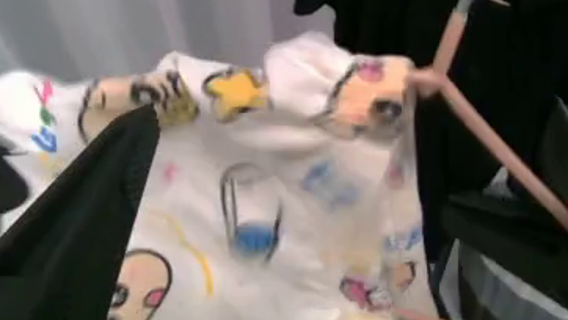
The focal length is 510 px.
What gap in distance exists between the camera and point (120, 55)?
4.779 ft

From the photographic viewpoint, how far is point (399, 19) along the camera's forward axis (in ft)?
2.08

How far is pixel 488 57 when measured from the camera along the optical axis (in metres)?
0.57

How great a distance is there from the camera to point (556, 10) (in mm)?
486

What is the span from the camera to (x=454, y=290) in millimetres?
1252

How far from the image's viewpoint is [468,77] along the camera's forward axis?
1.984 feet

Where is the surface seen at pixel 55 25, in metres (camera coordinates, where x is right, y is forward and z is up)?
(-0.593, 1.343, 0.351)

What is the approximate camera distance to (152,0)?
1.33 m

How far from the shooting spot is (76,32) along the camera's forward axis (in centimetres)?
137.3

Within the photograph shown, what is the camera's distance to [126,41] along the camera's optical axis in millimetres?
1421
